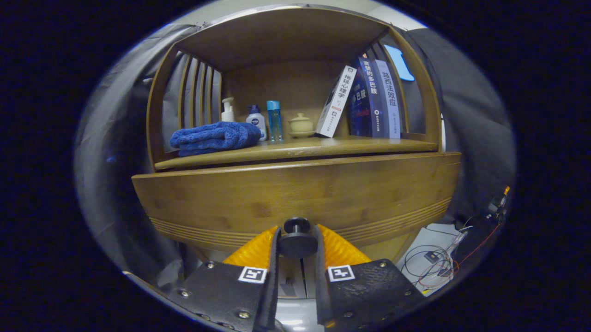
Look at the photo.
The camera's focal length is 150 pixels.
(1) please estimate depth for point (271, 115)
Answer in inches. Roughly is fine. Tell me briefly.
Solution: Somewhere near 16 in.
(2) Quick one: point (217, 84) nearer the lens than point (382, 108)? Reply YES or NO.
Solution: NO
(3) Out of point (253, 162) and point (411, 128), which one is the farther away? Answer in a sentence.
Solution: My answer is point (411, 128).
